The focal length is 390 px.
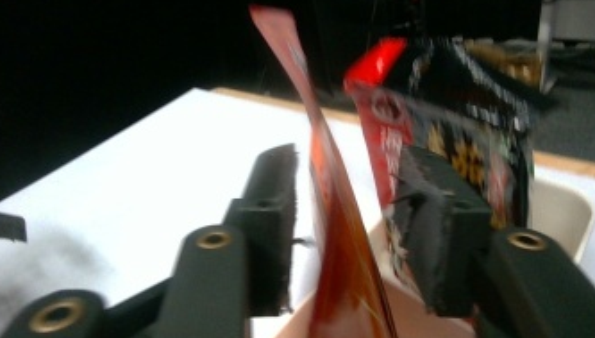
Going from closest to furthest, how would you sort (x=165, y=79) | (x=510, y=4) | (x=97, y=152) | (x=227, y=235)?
1. (x=227, y=235)
2. (x=97, y=152)
3. (x=165, y=79)
4. (x=510, y=4)

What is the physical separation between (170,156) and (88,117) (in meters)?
0.81

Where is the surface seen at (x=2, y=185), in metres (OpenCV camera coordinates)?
(-0.827, 0.045, 1.106)

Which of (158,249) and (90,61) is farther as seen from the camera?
(90,61)

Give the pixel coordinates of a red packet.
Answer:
(336, 242)

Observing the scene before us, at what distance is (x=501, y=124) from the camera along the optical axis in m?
0.15

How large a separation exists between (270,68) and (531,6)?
1321 mm

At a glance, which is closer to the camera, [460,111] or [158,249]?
[460,111]

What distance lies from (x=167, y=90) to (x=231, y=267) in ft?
4.99

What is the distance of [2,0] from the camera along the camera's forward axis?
102.7cm

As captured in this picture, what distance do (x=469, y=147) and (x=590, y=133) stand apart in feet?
5.09

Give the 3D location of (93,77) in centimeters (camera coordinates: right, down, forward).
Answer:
(-65.0, -29.2, 124.5)

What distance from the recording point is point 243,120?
65.1 centimetres

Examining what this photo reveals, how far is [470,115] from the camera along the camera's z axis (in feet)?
0.54

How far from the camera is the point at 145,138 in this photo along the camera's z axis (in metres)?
0.68

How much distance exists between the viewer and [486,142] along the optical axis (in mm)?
163

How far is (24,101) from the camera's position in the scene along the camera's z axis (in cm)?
110.9

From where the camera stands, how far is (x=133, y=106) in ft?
4.49
